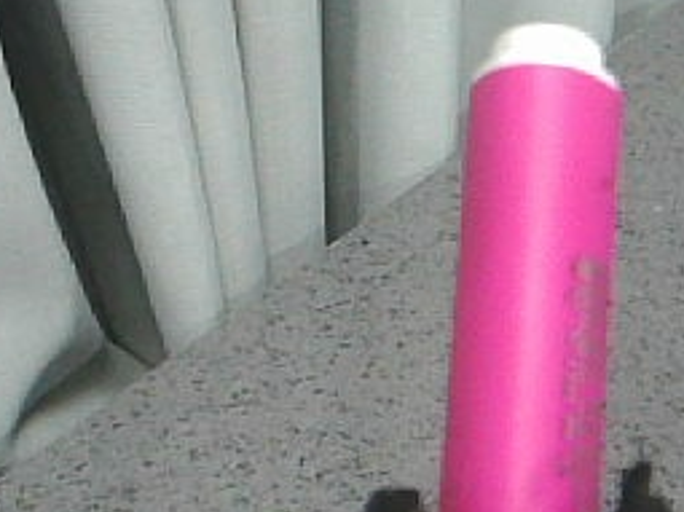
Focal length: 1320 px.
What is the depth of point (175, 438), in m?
0.360
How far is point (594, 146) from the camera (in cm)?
11.3
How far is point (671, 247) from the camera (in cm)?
44.5
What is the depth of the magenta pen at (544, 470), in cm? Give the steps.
Actual size ≈ 1.3 cm
Edges: (443, 465), (601, 473)
Size in pixels = √((601 − 443)² + (473 − 465)²) = 158 px
Depth = focal length × actual size / size in pixels = 1320 × 1.3 / 158 = 10.9 cm
